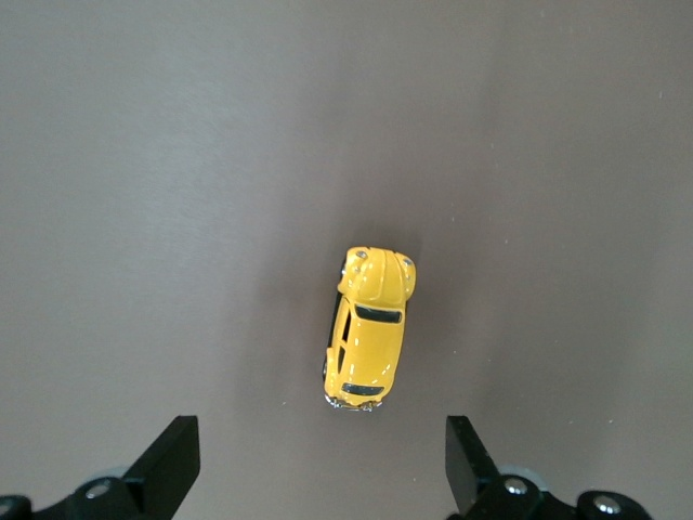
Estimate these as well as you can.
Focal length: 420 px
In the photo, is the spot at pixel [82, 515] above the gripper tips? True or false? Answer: False.
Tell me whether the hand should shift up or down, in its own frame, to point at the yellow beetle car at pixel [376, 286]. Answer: The gripper should go up.
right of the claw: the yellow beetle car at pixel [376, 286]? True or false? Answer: true
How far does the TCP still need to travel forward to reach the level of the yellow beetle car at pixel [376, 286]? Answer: That'd be 100 mm.
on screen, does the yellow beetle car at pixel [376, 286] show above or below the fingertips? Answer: The yellow beetle car at pixel [376, 286] appears above the fingertips in the photo.
